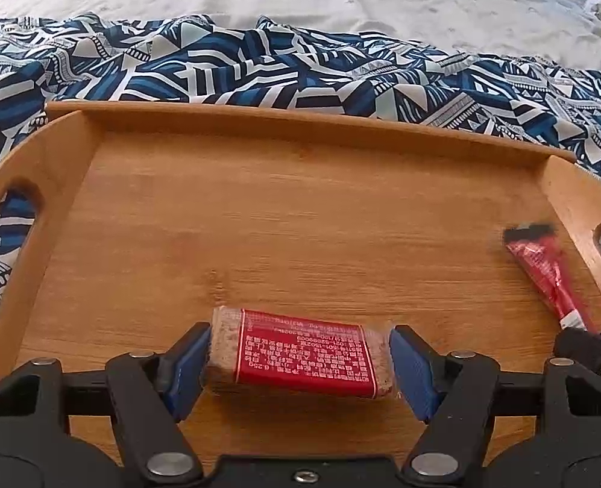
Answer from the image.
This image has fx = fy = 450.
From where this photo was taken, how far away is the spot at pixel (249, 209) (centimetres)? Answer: ~22.9 centimetres
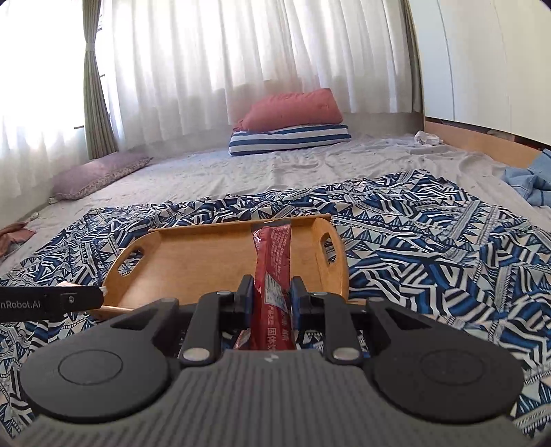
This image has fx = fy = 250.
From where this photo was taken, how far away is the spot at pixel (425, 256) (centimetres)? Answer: ~33.7 centimetres
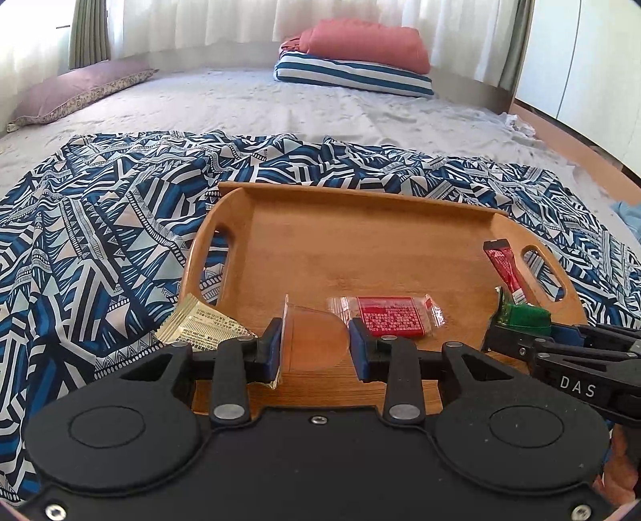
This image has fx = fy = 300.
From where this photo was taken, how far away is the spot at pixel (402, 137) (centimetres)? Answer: ~61.5 centimetres
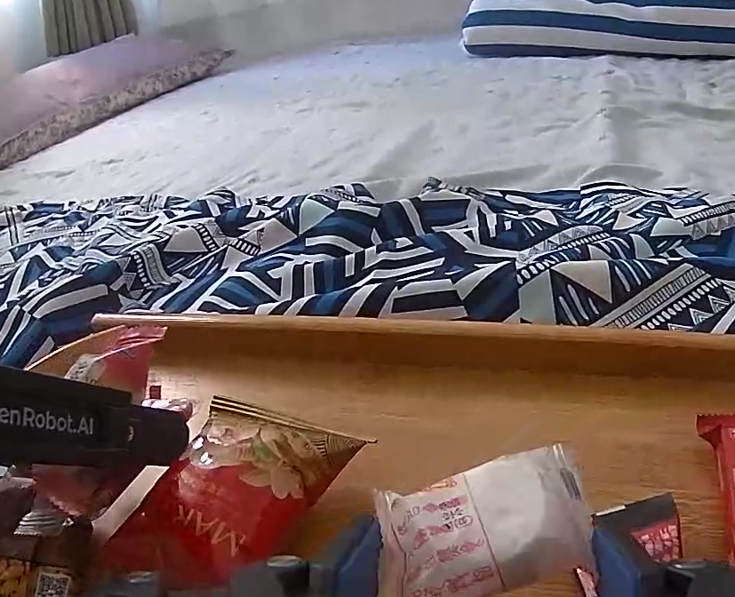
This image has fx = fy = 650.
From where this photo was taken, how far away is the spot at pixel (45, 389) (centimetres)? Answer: ~13.0 centimetres
